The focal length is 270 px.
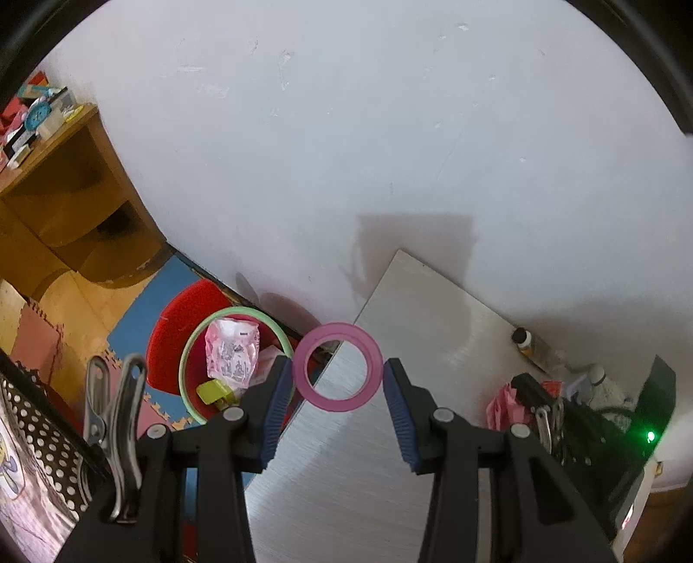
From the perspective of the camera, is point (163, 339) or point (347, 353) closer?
point (347, 353)

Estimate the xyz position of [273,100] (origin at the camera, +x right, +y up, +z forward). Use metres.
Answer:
(-0.065, 0.190, 0.205)

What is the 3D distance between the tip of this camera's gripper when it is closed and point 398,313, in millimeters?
146

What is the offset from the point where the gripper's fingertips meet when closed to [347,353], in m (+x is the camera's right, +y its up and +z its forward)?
(0.007, -0.019, 0.108)

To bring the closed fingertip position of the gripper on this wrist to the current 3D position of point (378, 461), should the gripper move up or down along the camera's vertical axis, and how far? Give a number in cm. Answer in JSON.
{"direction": "down", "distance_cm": 11.5}

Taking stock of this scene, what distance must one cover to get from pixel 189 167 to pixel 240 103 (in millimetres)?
230

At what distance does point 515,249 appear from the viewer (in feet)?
0.687

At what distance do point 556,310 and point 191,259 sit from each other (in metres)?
1.122

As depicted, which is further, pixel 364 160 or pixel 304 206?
pixel 304 206

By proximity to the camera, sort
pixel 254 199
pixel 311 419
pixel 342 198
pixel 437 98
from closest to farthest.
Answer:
pixel 437 98, pixel 311 419, pixel 342 198, pixel 254 199

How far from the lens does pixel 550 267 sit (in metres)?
0.197

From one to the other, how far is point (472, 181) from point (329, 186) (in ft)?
0.501

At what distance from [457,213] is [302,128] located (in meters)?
0.169

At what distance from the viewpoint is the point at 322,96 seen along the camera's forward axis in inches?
7.21

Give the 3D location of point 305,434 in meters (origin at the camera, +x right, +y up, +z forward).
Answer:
(-0.030, -0.120, 0.205)

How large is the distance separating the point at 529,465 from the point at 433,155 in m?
0.211

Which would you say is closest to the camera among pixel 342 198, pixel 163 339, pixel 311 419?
pixel 311 419

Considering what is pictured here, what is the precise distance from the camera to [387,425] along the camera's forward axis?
217mm

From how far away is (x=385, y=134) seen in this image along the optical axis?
0.624 ft

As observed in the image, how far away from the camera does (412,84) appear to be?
0.463ft

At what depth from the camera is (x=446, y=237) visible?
249 millimetres

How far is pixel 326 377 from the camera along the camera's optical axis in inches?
8.96

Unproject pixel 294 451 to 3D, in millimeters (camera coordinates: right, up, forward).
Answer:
(-39, -135, 198)

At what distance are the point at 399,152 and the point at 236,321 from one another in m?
0.460

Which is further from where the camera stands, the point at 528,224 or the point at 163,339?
the point at 163,339

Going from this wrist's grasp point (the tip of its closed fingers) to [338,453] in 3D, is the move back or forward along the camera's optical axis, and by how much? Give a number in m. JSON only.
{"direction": "forward", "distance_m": 0.072}

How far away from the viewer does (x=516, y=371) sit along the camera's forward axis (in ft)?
0.831
